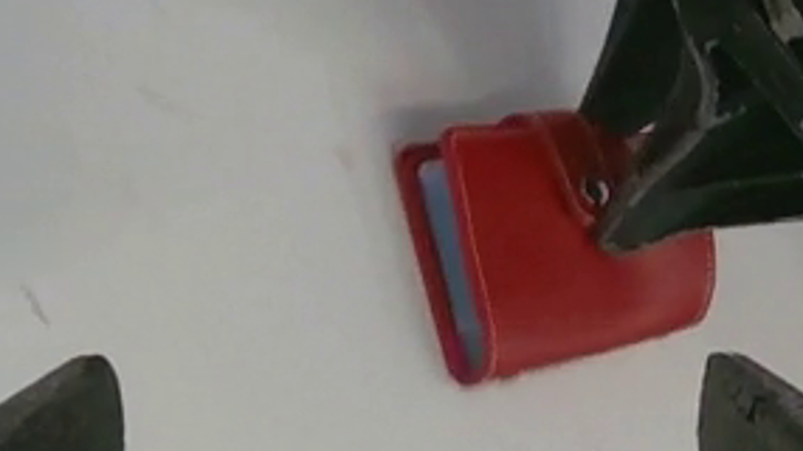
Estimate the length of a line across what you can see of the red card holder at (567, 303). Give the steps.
Real span ≈ 7.7 cm
Edges: (529, 113), (592, 353)
Span in pixels = √((592 - 529)² + (353 - 113)²) = 248 px
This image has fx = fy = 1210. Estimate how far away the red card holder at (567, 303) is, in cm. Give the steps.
Depth = focal length · real span / span in pixels = 1210 · 7.7 / 248 = 37.6 cm
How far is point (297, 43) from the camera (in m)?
0.36
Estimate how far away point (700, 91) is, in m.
0.32
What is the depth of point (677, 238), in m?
0.37
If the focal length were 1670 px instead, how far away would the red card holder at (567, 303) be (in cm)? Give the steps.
Depth = focal length · real span / span in pixels = 1670 · 7.7 / 248 = 51.9 cm
